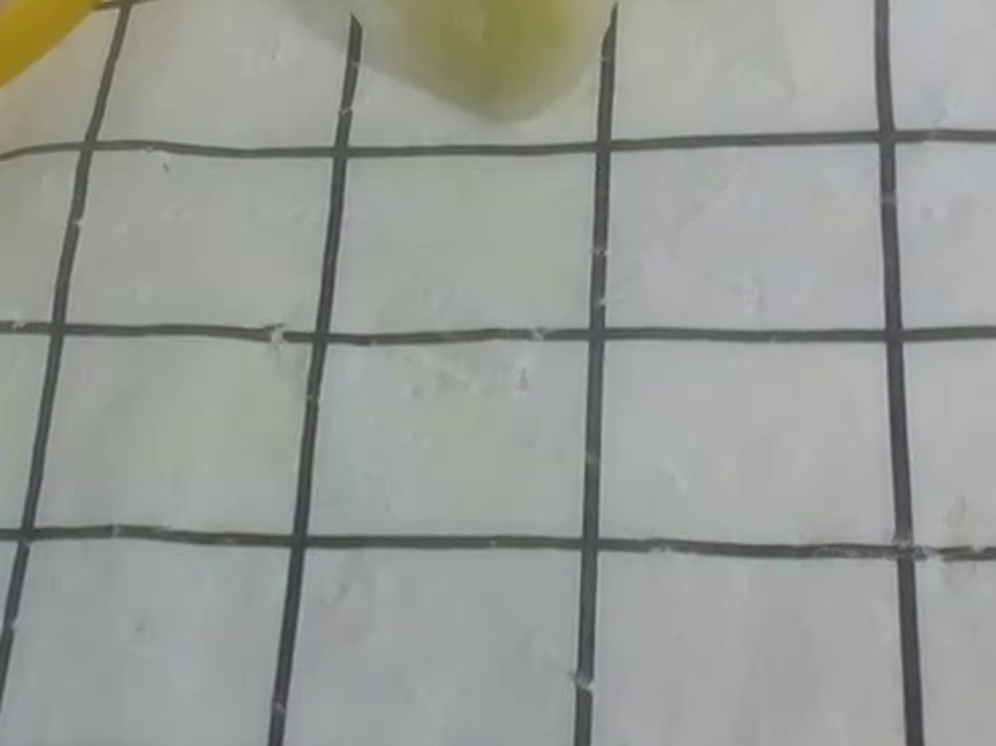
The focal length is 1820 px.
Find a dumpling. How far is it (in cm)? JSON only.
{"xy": [484, 3], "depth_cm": 33.1}
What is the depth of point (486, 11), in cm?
33.1
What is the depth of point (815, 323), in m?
0.30
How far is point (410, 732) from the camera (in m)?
0.28
